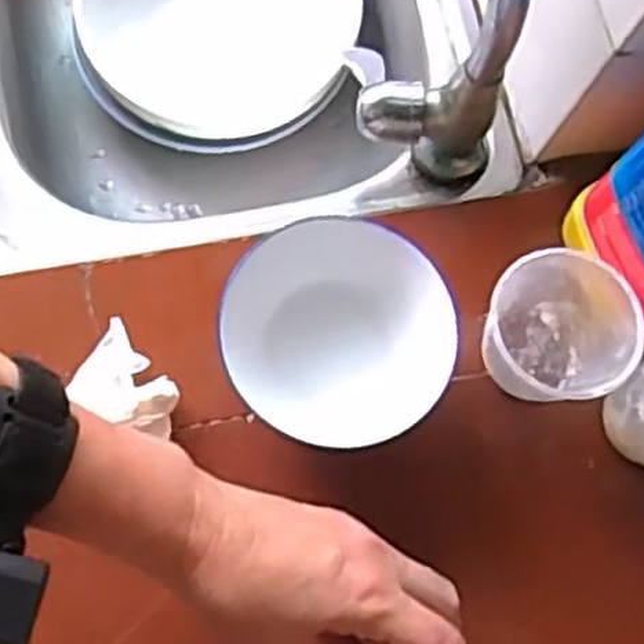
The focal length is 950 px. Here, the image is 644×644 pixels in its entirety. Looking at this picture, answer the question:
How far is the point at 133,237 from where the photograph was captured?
52.8 centimetres

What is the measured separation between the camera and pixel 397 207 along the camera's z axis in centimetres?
54.4

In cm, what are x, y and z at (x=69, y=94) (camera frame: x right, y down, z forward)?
(-18.1, -16.3, 66.4)

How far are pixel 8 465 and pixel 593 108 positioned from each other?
1.114ft

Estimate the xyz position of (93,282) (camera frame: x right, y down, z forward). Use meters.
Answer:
(-0.121, -0.021, 0.497)

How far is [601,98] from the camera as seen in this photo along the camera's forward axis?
485 mm

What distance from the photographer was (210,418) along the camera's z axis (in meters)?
0.48

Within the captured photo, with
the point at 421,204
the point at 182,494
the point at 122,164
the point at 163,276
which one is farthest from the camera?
the point at 122,164

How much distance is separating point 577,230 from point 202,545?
27.0cm

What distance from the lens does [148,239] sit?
0.53 m

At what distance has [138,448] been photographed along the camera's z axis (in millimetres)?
372

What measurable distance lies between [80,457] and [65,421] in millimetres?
14

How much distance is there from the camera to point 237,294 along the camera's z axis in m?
0.46

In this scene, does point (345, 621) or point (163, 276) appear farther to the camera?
point (163, 276)

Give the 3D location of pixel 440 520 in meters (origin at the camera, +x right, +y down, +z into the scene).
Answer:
(0.060, 0.101, 0.501)

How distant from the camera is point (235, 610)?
14.93 inches

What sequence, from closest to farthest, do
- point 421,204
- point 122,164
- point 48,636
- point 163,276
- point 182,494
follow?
1. point 182,494
2. point 48,636
3. point 163,276
4. point 421,204
5. point 122,164

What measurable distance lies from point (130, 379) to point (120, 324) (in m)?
0.03

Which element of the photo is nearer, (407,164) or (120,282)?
(120,282)

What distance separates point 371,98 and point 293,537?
238 mm

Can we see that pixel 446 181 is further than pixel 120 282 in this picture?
Yes

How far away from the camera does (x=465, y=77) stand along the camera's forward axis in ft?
1.58

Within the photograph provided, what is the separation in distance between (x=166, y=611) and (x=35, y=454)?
15.7cm
